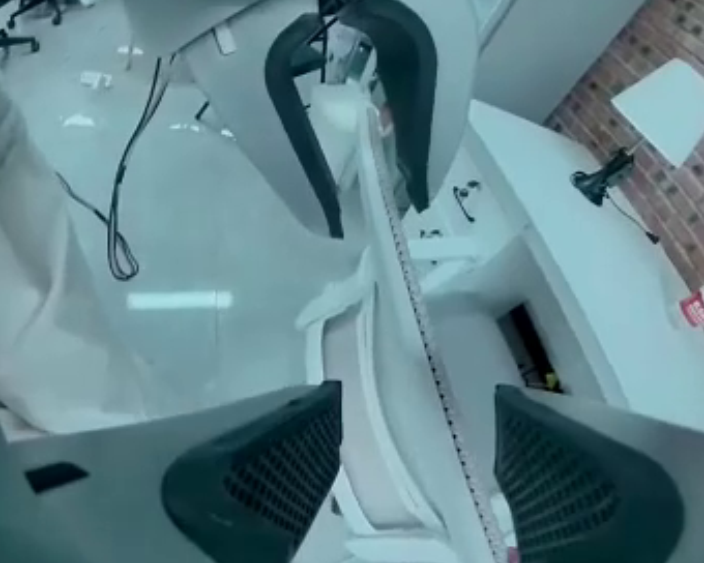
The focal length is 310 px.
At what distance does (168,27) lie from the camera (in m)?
0.089

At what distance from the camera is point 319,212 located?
126 mm

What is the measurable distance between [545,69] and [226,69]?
1177 mm

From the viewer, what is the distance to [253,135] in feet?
0.361

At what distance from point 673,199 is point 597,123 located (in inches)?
16.72

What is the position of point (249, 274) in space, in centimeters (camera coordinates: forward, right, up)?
(104.8, -34.1, 2.0)

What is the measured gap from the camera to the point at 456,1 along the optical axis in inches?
3.53

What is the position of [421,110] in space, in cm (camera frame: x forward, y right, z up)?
(11.6, 2.7, 7.1)

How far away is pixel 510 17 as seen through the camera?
617mm

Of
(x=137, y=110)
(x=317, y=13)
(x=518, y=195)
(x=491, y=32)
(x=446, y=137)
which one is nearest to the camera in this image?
(x=317, y=13)

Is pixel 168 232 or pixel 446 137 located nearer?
pixel 446 137

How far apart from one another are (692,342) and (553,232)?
457 millimetres

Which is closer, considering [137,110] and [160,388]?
[160,388]

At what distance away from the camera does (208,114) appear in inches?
52.00

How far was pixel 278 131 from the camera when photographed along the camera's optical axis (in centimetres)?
10.9

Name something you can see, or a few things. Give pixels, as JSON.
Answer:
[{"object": "backrest", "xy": [388, 301]}]

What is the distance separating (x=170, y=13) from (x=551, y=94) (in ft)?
4.260

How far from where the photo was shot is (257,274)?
1057 mm
